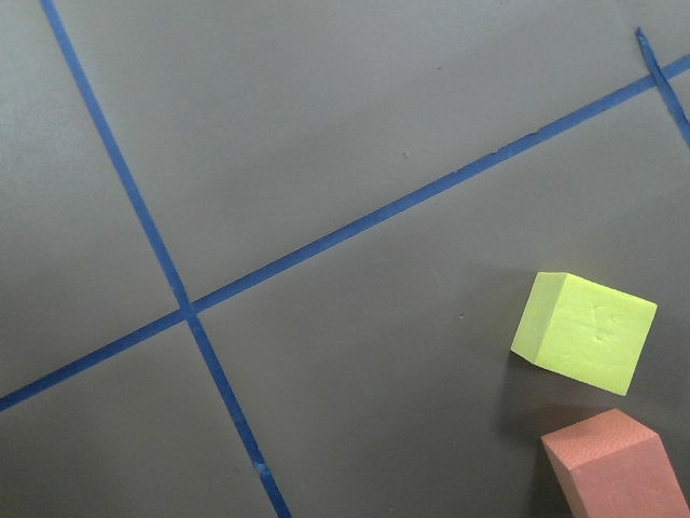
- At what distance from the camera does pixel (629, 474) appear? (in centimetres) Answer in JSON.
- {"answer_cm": 31.1}
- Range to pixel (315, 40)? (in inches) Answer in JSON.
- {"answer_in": 15.4}
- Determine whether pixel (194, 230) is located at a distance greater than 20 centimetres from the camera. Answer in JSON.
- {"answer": true}
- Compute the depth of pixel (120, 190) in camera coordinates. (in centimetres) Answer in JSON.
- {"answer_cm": 39.8}
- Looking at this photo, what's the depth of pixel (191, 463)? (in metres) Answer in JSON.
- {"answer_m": 0.388}
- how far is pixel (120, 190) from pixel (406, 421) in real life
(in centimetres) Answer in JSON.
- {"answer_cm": 28.7}
